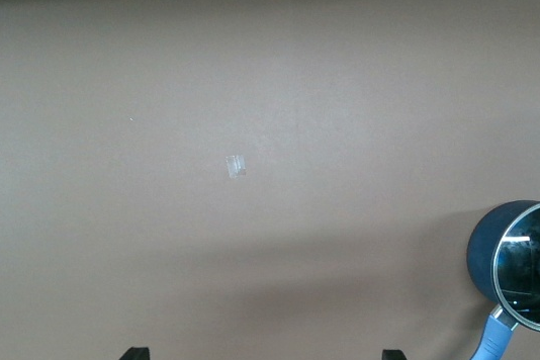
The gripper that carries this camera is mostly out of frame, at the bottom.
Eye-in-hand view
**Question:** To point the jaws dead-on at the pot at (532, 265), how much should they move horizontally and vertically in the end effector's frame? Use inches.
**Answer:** Go 12.1 in to the right and 1.4 in down.

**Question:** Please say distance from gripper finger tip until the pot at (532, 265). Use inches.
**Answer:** Around 17.5 in to the pot at (532, 265).

